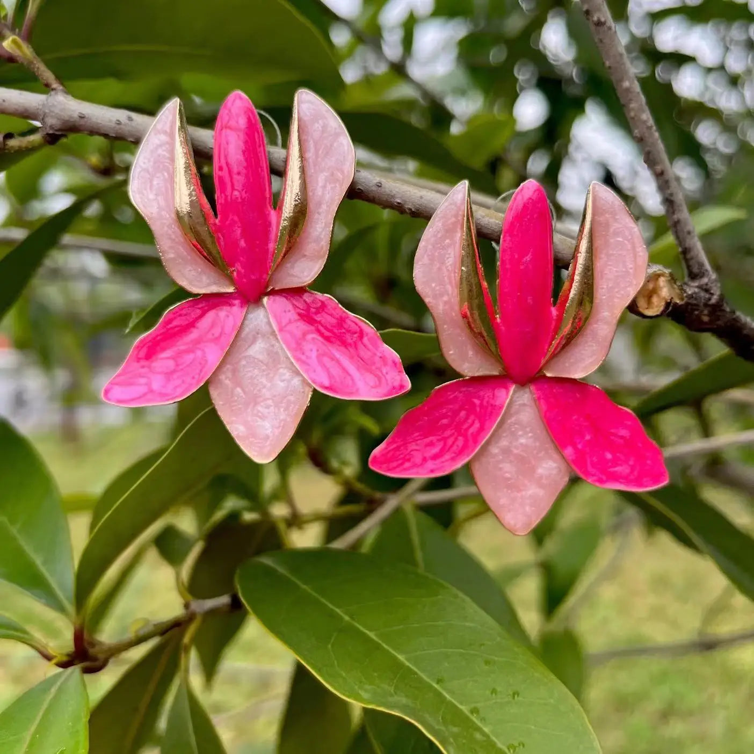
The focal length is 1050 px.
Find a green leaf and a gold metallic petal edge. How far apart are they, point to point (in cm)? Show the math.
Green leaf: pixel (156, 496), depth ~ 18.4 cm
Gold metallic petal edge: pixel (194, 199), depth ~ 14.7 cm
Offset across the image ~ 4.7 cm
Depth offset = 18.4 - 14.7 = 3.7 cm
Straight-line distance = sqrt(offset across the image**2 + depth offset**2) = sqrt(4.7**2 + 3.7**2) = 6.0 cm
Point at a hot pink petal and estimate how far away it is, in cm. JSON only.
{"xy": [244, 195], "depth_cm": 15.0}
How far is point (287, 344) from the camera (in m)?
0.147
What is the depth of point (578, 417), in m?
0.151
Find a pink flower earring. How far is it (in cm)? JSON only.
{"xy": [250, 276], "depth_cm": 15.1}
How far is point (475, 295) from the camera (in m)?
0.148
